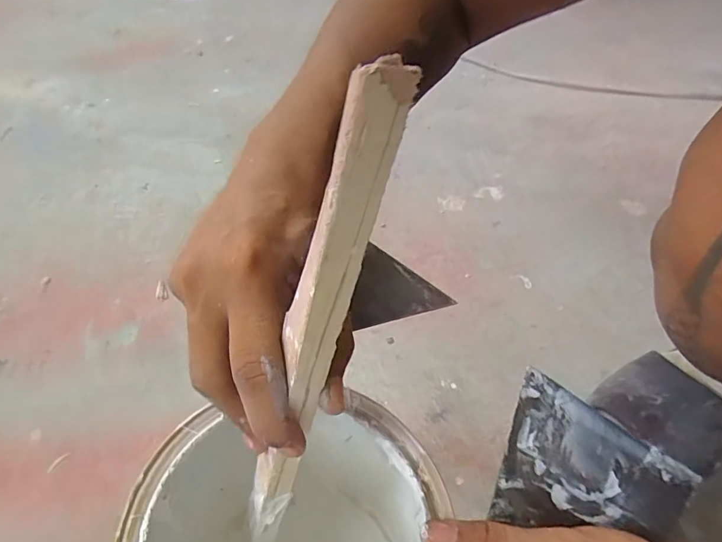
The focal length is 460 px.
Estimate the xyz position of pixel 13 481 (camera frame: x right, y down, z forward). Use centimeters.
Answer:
(-33.6, 20.3, 41.1)

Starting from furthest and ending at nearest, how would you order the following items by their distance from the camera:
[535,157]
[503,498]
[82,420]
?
[535,157] → [82,420] → [503,498]

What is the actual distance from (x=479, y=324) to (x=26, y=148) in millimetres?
879

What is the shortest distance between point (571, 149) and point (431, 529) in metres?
0.779

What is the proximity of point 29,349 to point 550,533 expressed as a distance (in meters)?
0.571

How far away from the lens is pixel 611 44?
101.2 centimetres

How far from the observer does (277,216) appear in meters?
0.196

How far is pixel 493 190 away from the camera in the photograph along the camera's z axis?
0.756 m

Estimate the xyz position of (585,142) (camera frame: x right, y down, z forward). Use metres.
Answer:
(0.386, -0.220, 0.849)

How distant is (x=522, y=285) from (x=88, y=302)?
567mm

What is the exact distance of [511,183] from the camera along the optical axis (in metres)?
0.771

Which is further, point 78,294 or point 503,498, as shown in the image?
point 78,294

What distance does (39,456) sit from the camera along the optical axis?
1.404 ft

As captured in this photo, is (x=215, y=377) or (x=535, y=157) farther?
(x=535, y=157)

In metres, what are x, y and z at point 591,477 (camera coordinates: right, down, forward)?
(0.117, 0.106, 0.240)

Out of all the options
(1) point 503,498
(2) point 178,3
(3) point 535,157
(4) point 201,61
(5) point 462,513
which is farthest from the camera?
(2) point 178,3

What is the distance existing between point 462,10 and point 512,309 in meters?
0.377

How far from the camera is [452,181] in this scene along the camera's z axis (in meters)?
0.769

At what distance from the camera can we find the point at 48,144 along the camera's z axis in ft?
2.813

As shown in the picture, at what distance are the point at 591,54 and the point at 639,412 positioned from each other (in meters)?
0.848

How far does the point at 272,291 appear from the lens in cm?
18.0

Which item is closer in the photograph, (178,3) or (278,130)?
(278,130)

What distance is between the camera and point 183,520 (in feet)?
1.178
